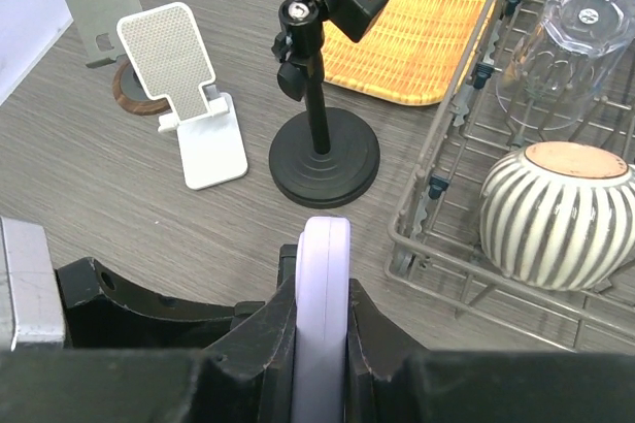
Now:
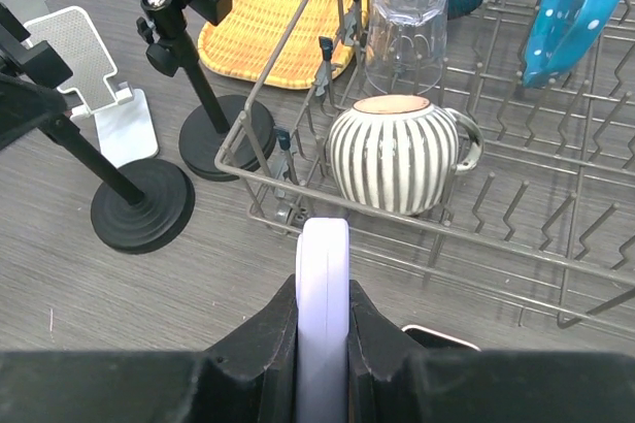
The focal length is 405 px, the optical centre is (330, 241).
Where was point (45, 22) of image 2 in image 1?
[144, 19]
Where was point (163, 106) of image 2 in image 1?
[250, 110]
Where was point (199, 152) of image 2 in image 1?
[291, 170]
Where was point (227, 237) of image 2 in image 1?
hidden
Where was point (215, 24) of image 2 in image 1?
[356, 39]
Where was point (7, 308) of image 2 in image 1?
hidden
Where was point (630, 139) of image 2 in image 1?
out of view
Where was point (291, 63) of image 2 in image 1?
[399, 73]
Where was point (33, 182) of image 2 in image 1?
[106, 186]
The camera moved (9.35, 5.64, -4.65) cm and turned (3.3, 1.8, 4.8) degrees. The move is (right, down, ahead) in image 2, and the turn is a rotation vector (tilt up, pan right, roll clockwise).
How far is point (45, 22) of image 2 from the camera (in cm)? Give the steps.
In image 1: (144, 19)
Lens distortion: small
Without the rotation = (144, 19) rotated by (-3.3, -1.8, -4.8) degrees = (117, 62)
Parallax in x = 117 - 45 = 72 px
Pixels from centre = 117 - 330 = -213 px
Depth = (focal length · move right - pixels from centre · move ahead) / parallax = (405 · 9.35 - (-213) · (-4.65)) / 72 = (3786.75 - 990.45) / 72 = 2796.3 / 72 = 38.8 cm
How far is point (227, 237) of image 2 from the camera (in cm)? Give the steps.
In image 1: hidden, so can't triangulate
Depth ≈ 41.7 cm
